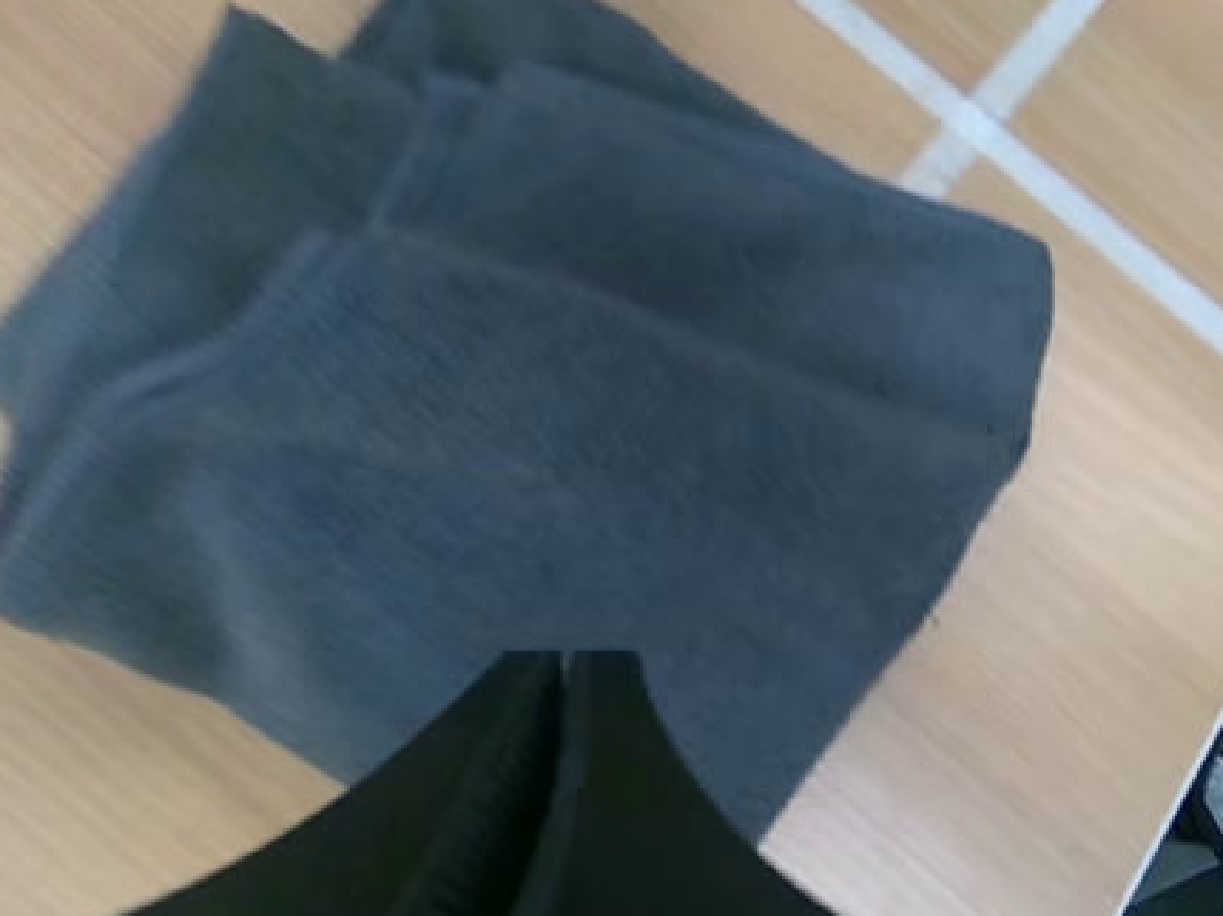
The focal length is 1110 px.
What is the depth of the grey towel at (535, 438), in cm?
27.2
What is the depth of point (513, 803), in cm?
8.9
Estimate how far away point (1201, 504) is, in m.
0.31
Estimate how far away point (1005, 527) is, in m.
0.29
